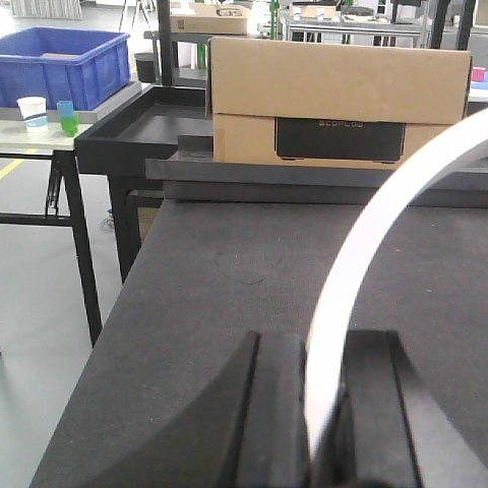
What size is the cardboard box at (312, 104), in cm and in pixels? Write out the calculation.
Actual size: about 46.6 cm
Edges: (212, 99), (463, 112)
Size in the image = sqrt((463 - 212)^2 + (112 - 99)^2) = 251 px
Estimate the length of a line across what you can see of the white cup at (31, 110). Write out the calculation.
Actual size: about 9.6 cm
Edges: (30, 96), (34, 132)
Size in the image = sqrt((34 - 30)^2 + (132 - 96)^2) = 36 px
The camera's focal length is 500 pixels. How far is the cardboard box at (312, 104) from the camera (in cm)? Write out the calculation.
Depth = focal length * actual size / size in the image = 500 * 46.6 / 251 = 92.8 cm
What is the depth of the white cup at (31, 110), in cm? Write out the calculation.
Depth = focal length * actual size / size in the image = 500 * 9.6 / 36 = 133.3 cm
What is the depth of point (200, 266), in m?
0.776
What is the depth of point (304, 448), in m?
0.076
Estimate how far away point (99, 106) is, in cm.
155.6
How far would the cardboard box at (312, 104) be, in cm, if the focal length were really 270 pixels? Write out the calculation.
Depth = focal length * actual size / size in the image = 270 * 46.6 / 251 = 50.1 cm
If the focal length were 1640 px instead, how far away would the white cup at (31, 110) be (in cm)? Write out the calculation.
Depth = focal length * actual size / size in the image = 1640 * 9.6 / 36 = 437.3 cm
